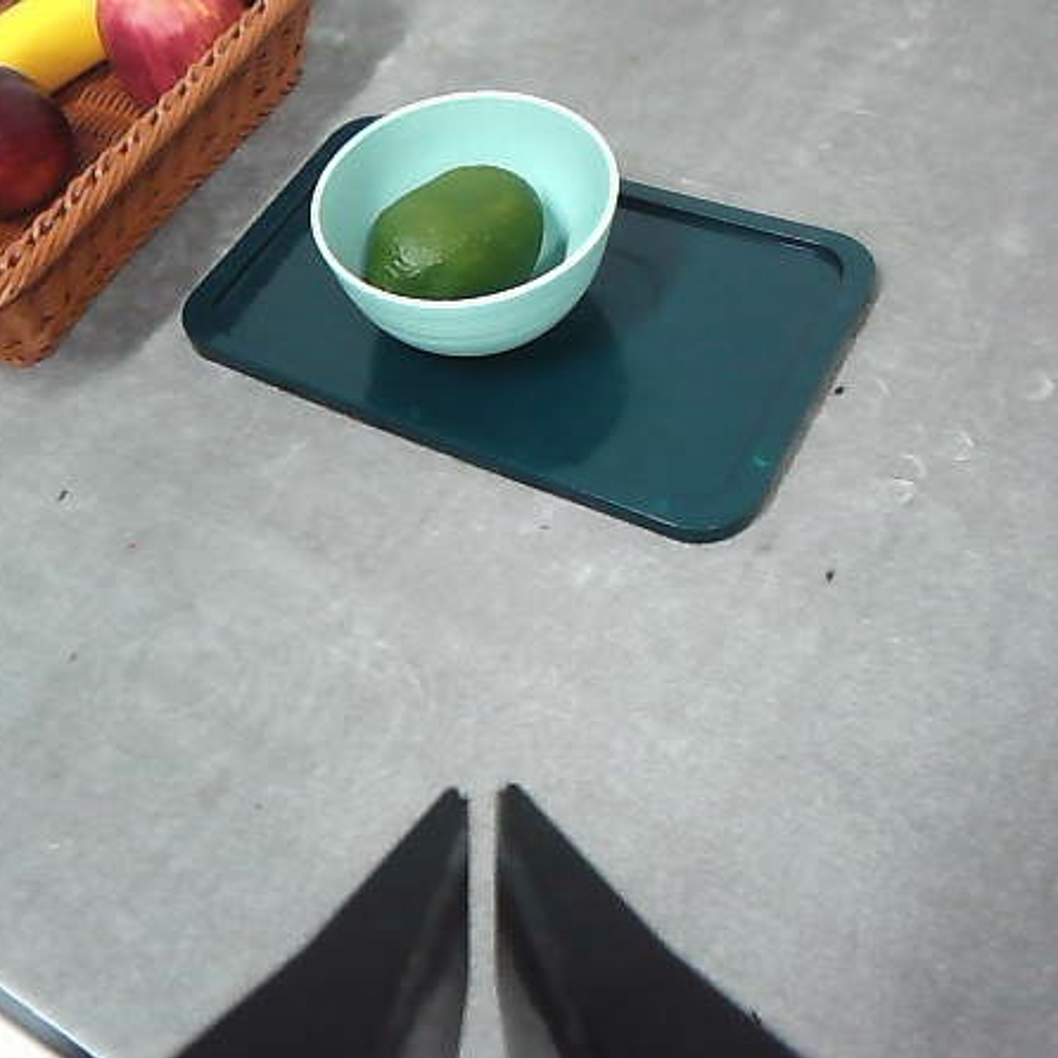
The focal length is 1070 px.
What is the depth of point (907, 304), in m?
0.43
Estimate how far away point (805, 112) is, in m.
0.50
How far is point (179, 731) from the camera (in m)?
0.37
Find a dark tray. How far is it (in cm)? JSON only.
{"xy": [696, 359], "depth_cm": 43.0}
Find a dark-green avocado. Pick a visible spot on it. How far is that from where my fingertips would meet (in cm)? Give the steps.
Where the fingertips would meet: pixel (485, 823), depth ≈ 12.3 cm
Dark-green avocado: pixel (459, 231), depth ≈ 41.1 cm
Ahead = object depth − fingertip depth = 41.1 − 12.3 = 28.8 cm
Right of the fingertips ≈ -0.8 cm
Down from the fingertips ≈ -15.9 cm
Straight-line distance = √(ahead² + right² + down²) = √(28.8² + (-0.8)² + (-15.9)²) = 32.9 cm
